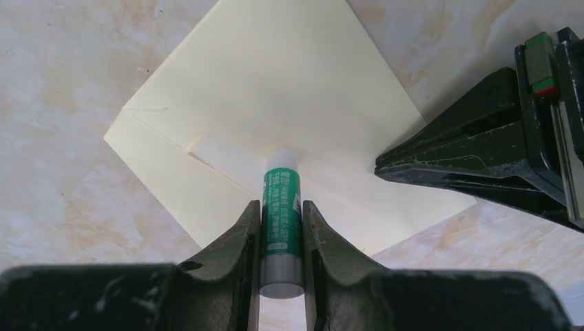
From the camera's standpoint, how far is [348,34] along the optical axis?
0.13 m

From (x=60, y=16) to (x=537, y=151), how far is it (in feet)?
0.61

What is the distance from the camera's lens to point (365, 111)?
160 mm

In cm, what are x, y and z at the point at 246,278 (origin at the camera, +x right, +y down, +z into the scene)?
(-1.3, 3.2, 8.5)

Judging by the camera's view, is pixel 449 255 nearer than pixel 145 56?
No

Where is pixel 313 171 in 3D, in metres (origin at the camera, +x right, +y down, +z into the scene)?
(0.013, 0.002, 0.186)

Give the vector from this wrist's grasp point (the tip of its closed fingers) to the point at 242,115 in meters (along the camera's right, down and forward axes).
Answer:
(-0.022, -0.047, 0.006)

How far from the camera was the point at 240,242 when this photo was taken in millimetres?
93

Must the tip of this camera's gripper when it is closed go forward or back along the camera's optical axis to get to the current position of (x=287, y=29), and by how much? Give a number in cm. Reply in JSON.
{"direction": "back", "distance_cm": 2.1}

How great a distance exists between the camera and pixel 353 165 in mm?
186

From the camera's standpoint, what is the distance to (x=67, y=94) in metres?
0.14

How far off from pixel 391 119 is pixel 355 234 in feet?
0.35

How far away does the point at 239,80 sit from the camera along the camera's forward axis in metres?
0.14

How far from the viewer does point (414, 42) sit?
13.7 centimetres

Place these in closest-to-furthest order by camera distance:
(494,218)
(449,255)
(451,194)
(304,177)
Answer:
(304,177)
(451,194)
(494,218)
(449,255)

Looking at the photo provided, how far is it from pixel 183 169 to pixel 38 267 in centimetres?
14.6

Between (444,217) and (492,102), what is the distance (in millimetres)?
132

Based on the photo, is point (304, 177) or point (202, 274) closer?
point (202, 274)

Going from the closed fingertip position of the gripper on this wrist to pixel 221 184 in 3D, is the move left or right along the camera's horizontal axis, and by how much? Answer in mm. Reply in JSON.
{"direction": "left", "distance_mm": 40}

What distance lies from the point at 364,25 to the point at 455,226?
0.19 metres

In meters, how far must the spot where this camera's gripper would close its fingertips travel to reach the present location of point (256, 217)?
0.03

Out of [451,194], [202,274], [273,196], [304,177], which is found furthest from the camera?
[451,194]

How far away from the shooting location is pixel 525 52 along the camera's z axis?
0.12 m

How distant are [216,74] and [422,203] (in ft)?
0.56

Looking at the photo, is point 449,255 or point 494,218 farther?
point 449,255

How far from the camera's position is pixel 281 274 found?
0.368 feet

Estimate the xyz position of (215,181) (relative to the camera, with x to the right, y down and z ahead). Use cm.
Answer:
(-4.7, 0.8, 18.4)
